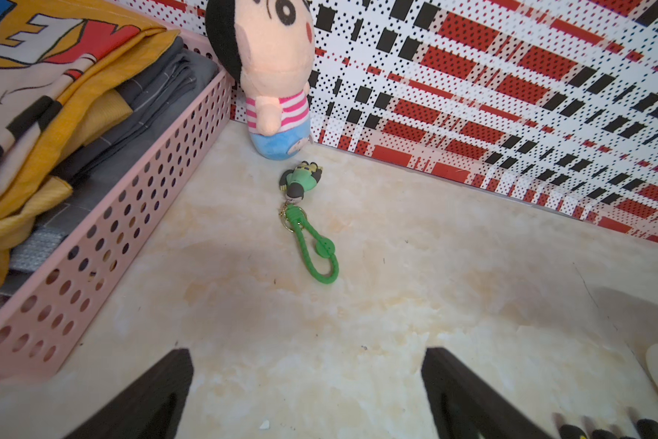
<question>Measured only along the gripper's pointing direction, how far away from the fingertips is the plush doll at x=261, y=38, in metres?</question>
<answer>0.194 metres</answer>
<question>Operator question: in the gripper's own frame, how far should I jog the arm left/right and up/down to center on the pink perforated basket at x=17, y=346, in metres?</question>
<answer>0.150 metres to the left, 0.025 metres down</answer>
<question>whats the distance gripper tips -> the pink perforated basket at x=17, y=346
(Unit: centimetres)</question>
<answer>15.4 centimetres</answer>
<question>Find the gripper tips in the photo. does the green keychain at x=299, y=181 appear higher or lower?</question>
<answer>higher</answer>
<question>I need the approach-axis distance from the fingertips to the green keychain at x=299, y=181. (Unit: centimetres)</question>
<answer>22.1 centimetres</answer>
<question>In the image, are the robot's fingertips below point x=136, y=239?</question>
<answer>yes</answer>
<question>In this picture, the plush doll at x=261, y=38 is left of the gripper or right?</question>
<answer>left</answer>
